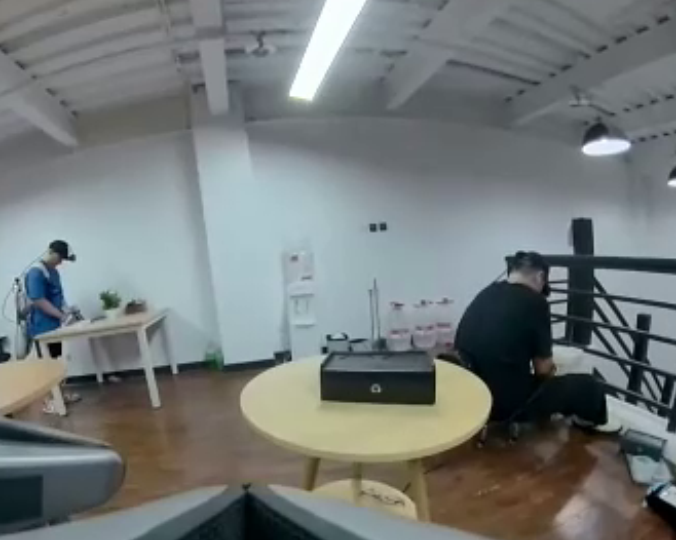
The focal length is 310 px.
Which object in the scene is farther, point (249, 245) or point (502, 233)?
point (502, 233)

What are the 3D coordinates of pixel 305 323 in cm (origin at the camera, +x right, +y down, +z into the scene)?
(-31.3, 52.3, 304.6)

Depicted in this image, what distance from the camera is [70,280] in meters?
2.53

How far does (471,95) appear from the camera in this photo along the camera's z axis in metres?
3.90

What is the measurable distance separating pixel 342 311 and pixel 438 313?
108.7 centimetres

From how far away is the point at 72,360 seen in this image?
249.2 cm

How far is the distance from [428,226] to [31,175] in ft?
14.91

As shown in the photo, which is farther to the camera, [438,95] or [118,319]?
[438,95]

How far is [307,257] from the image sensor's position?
3106 millimetres

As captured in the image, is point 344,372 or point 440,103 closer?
point 344,372

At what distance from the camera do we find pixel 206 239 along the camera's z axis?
3.03 m

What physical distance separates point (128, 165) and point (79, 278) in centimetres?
134.5

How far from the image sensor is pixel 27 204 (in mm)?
2356

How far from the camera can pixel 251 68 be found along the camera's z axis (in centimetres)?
281.9

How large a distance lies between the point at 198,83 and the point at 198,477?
11.253ft

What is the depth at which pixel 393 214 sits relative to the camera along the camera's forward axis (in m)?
3.62

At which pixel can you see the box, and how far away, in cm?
(379,378), 62.3 cm

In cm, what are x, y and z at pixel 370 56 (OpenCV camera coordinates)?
(41.7, -209.7, 295.7)
